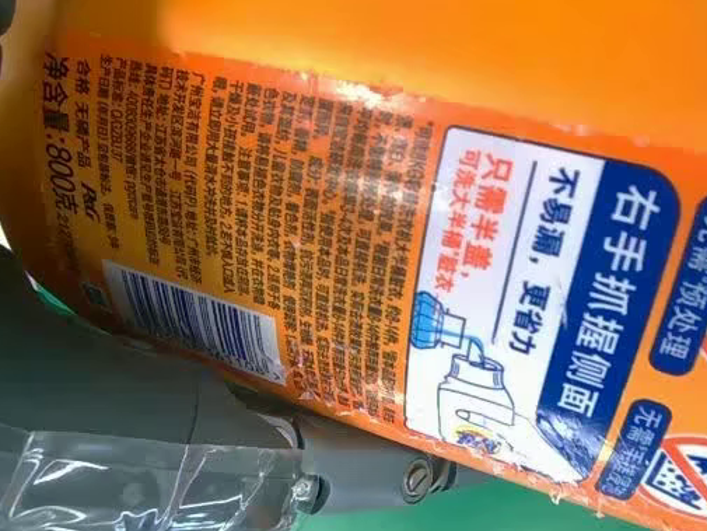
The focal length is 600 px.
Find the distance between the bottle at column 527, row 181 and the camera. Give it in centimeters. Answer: 6.5cm.
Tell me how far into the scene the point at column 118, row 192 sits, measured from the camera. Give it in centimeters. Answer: 9.2cm.
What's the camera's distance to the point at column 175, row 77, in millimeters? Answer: 80mm.
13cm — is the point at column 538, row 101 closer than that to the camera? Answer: Yes.
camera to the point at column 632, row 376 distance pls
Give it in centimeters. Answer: 6.8cm.
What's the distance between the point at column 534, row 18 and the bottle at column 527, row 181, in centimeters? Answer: 1.8cm.
